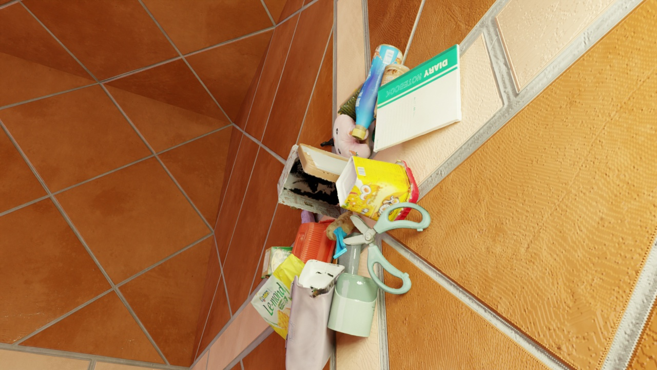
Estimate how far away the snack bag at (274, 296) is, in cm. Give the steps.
Edges: (293, 254), (274, 331)
True span ~ 19.0 cm
Apparent span = sqrt((293 - 274)**2 + (331 - 254)**2) = 79 px
Focal length ~ 470 px
Depth = focal length * true span / apparent span = 470 * 19.0 / 79 = 113.0 cm
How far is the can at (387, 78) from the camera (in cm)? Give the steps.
Edges: (408, 68), (374, 116)
True span ~ 12.6 cm
Apparent span = sqrt((408 - 374)**2 + (116 - 68)**2) = 59 px
Depth = focal length * true span / apparent span = 470 * 12.6 / 59 = 100.4 cm
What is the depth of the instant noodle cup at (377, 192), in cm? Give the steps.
Edges: (336, 188), (418, 188)
True span ~ 15.5 cm
Apparent span = 418 - 336 = 82 px
Depth = focal length * true span / apparent span = 470 * 15.5 / 82 = 88.8 cm
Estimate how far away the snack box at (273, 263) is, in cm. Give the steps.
Edges: (291, 246), (262, 278)
True span ~ 12.0 cm
Apparent span = sqrt((291 - 262)**2 + (278 - 246)**2) = 43 px
Depth = focal length * true span / apparent span = 470 * 12.0 / 43 = 131.2 cm
